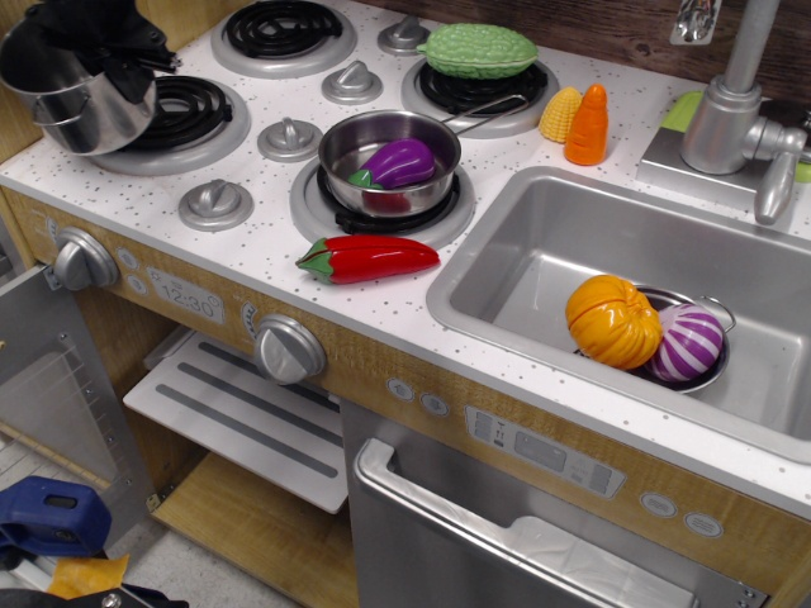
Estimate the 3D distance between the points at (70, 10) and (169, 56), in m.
0.06
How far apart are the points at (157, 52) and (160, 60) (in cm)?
0.8
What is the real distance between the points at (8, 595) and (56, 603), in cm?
1.8
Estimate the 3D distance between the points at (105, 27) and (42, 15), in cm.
5.3
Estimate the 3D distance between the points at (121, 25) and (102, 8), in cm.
1.6
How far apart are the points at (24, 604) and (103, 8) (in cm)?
35.7
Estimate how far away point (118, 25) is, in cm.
48.3
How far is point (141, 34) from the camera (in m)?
0.48
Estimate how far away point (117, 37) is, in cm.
48.0
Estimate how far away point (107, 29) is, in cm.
47.9
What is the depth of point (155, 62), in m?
0.49
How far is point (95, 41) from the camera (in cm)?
48.1
